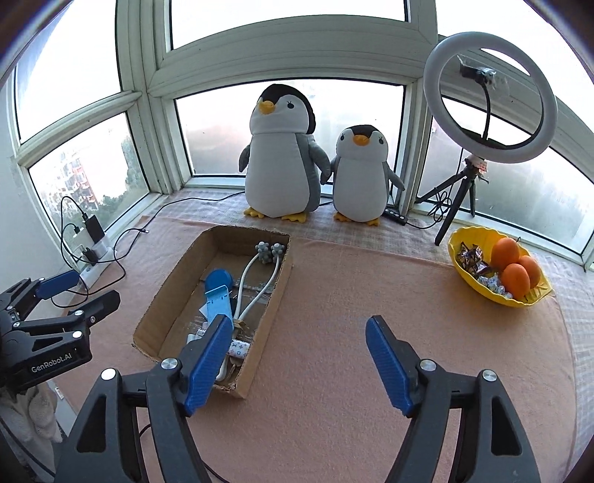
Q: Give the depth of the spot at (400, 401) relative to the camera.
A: 6.5cm
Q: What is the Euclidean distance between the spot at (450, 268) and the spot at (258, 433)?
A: 43.8cm
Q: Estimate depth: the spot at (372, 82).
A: 36.7cm
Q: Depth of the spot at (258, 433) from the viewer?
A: 21.6cm
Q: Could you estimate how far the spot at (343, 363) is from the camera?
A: 28.2cm
